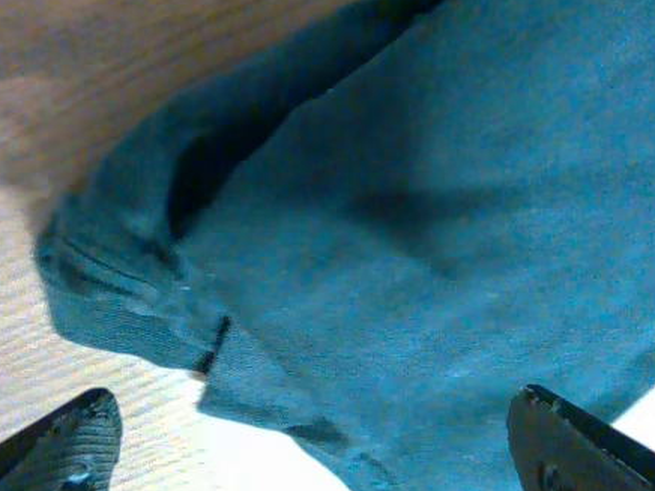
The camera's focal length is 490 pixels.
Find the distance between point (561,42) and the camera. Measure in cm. 11.1
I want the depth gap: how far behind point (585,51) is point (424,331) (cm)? 2.4
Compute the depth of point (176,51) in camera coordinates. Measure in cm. 11.9
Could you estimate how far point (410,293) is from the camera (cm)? 13.1
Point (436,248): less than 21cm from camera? Yes
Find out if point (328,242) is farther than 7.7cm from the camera Yes
